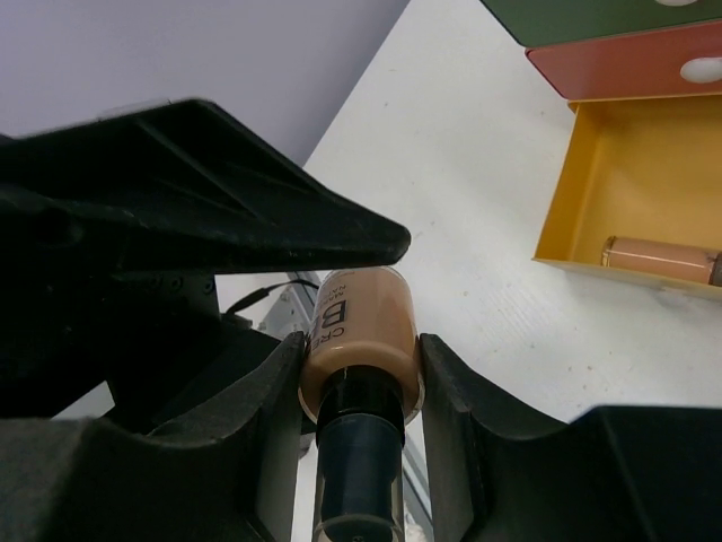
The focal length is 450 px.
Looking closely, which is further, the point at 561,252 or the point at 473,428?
the point at 561,252

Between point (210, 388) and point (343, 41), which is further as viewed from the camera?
point (343, 41)

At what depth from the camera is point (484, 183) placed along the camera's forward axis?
45.4 cm

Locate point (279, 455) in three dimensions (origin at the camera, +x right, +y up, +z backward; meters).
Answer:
(-0.017, -0.036, -0.088)

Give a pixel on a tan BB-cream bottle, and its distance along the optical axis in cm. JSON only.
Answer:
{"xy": [359, 322], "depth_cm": 12.0}

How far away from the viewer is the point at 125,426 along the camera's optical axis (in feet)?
0.450

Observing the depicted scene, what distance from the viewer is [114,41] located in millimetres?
511

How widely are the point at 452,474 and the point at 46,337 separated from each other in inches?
4.49

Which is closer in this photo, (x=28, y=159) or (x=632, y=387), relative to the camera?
(x=28, y=159)

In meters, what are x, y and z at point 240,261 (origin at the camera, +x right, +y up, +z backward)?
(-0.029, 0.003, -0.103)

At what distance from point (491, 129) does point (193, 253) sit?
1.388ft

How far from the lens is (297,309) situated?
609mm

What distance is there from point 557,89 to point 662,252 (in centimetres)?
13.7

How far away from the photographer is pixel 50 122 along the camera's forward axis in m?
0.531

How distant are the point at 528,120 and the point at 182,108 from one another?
38.4 centimetres

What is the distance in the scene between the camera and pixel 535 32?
252mm

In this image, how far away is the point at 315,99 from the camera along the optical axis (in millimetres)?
680

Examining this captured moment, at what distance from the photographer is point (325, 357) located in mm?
113

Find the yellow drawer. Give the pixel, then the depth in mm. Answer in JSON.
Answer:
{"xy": [564, 203], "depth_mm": 352}
